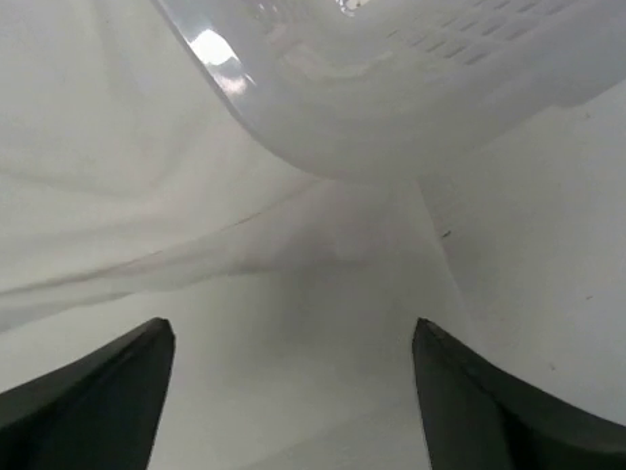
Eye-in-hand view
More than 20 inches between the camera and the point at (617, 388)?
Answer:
No
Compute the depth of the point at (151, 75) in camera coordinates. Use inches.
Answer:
Roughly 8 inches.
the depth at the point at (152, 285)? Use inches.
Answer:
Approximately 9 inches.
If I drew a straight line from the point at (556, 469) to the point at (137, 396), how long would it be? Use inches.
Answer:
That's roughly 4 inches.
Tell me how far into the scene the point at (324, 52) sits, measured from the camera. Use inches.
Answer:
I'd say 8 inches.
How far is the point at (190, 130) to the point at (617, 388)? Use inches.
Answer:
About 9 inches apart.
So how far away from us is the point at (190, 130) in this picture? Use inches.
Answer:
It's 9 inches away.
